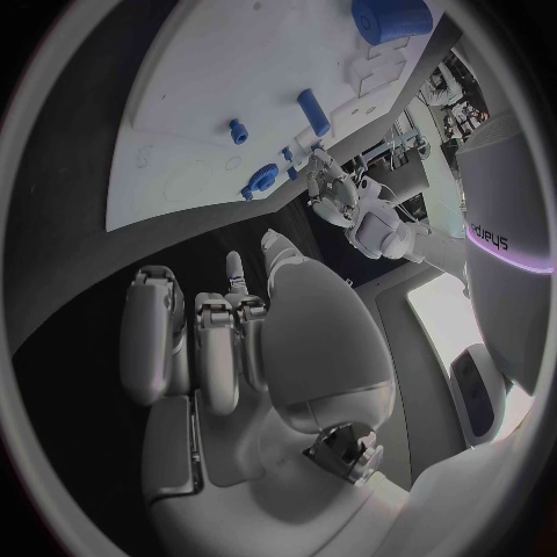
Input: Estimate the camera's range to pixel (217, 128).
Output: 0.098 metres from the camera.
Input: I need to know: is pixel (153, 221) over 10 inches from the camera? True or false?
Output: False.
